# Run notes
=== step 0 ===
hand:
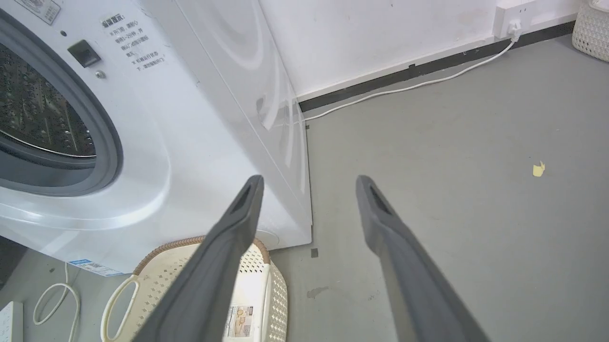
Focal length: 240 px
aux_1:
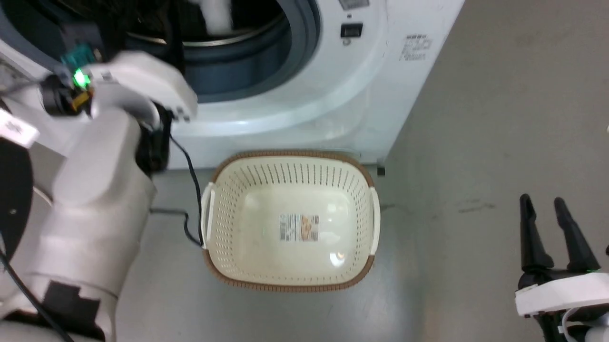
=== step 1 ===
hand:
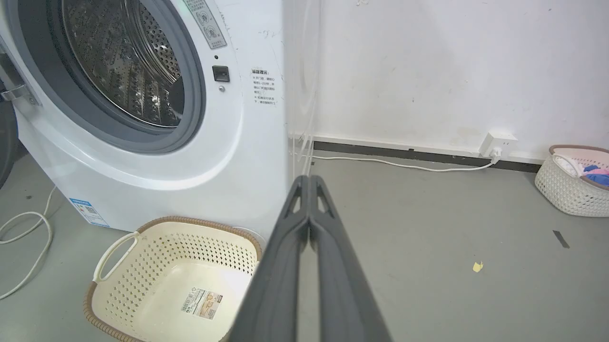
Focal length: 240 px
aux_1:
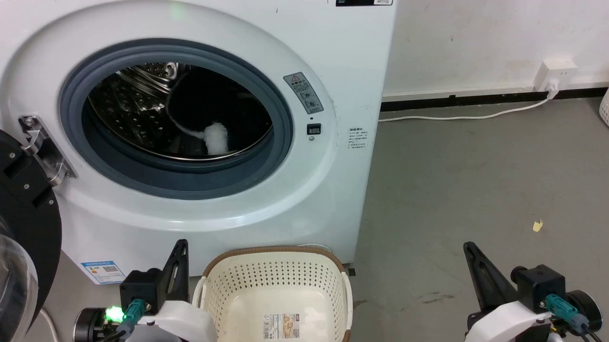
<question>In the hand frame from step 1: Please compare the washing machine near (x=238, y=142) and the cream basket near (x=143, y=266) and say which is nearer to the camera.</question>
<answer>The washing machine.</answer>
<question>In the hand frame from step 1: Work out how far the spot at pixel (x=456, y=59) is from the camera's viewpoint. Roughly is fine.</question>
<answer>About 0.71 m.</answer>
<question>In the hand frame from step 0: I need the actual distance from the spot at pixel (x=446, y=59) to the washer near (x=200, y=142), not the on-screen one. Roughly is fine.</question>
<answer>About 0.79 m.</answer>
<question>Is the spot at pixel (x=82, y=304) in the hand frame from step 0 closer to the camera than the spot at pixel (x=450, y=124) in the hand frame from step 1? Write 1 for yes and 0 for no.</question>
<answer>1</answer>
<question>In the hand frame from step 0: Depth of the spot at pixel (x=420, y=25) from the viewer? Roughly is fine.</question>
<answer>About 0.67 m.</answer>
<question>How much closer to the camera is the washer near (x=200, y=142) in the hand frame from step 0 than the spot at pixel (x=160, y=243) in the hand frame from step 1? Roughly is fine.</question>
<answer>0.26 m.</answer>
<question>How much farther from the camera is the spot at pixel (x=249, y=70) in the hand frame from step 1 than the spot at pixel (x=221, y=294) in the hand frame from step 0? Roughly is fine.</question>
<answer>0.24 m.</answer>
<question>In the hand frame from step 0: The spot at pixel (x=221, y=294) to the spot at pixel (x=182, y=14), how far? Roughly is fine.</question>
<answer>About 0.27 m.</answer>
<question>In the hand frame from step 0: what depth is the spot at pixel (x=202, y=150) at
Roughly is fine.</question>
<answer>About 0.29 m.</answer>
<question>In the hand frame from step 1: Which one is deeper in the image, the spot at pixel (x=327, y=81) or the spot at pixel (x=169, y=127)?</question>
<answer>The spot at pixel (x=327, y=81).</answer>
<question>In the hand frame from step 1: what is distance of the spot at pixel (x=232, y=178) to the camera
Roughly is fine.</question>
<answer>About 0.43 m.</answer>
